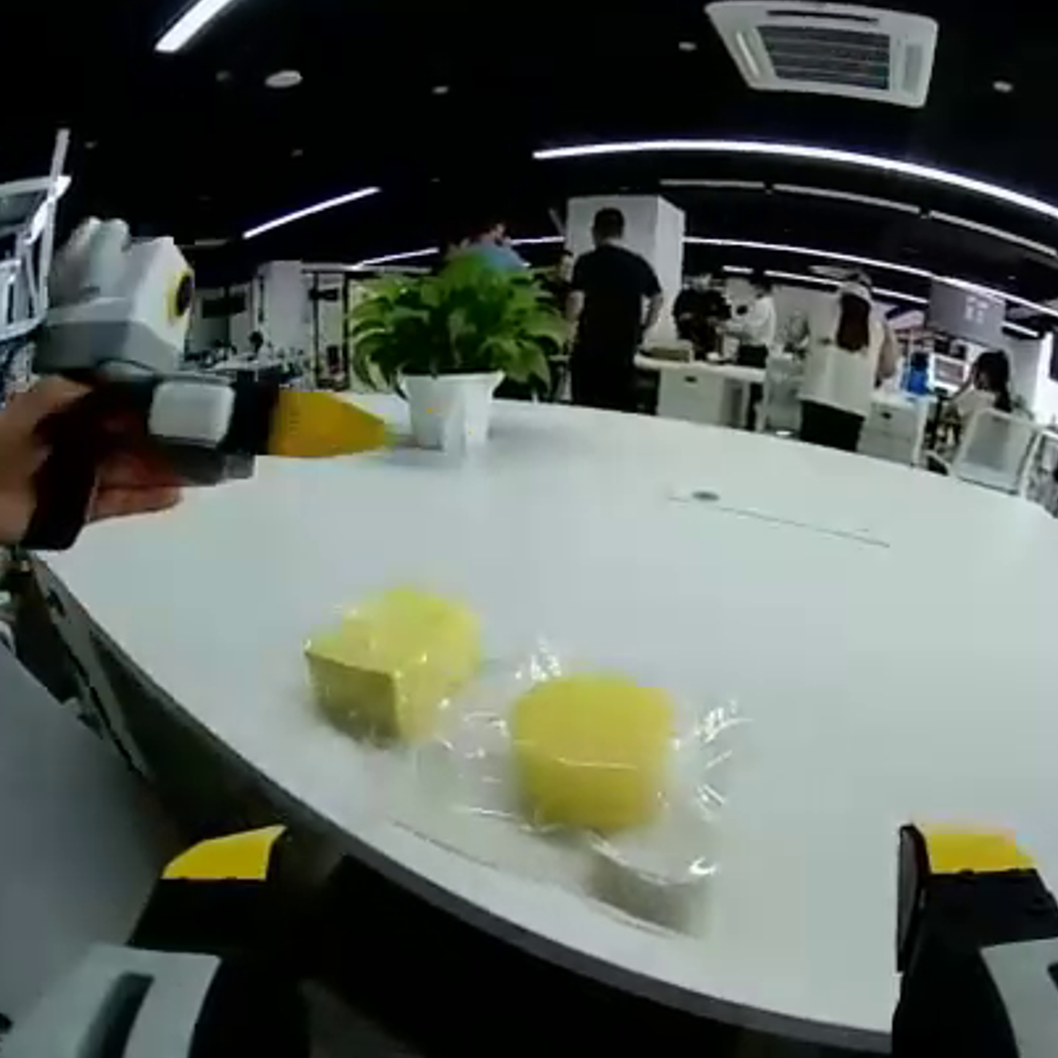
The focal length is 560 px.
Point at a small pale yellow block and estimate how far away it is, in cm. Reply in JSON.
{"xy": [590, 735], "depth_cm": 25.1}
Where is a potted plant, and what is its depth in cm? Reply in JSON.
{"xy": [464, 327], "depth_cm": 74.6}
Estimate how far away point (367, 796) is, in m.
0.246
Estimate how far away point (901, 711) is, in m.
0.325
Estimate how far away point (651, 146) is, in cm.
312.4
